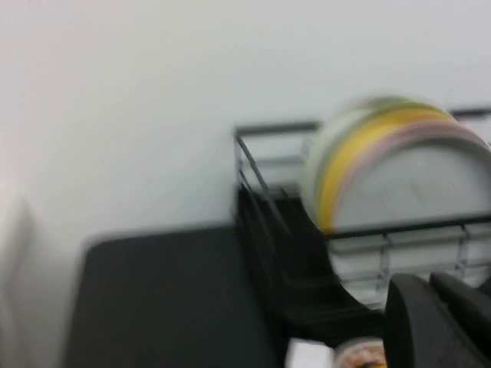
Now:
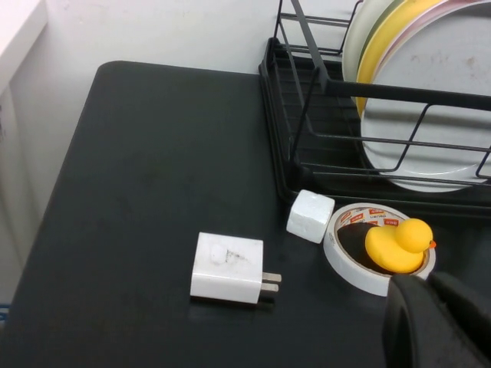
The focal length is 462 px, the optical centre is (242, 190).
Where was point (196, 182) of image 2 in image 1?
[189, 356]
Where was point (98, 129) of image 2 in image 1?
[88, 318]
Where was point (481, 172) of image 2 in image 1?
hidden
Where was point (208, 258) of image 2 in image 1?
out of view
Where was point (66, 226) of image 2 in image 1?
out of view
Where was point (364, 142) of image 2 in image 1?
[343, 282]
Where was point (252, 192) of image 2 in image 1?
[246, 355]
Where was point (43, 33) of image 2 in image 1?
[30, 230]
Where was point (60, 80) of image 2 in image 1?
[50, 268]
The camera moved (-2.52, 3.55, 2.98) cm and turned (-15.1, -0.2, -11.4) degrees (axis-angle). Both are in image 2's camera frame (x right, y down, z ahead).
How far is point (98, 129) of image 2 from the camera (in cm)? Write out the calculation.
Match in image 1: (88, 318)
Lens distortion: small
With the camera's turn undone = (88, 318) rotated by (15.1, 0.2, 11.4) degrees = (84, 162)
Parallax in y = 162 − 129 = 33 px
Pixels from centre = 162 − 190 = -28 px
Depth = (focal length × move down − pixels from centre × move ahead) ÷ parallax = (462 × 3.55 − (-28) × 2.98) ÷ 33 = (1640.1 − (-83.44)) ÷ 33 = 1723.54 ÷ 33 = 52.2 cm
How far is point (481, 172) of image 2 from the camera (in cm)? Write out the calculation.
Match in image 1: hidden, so can't triangulate
Depth by eye ≈ 50.9 cm
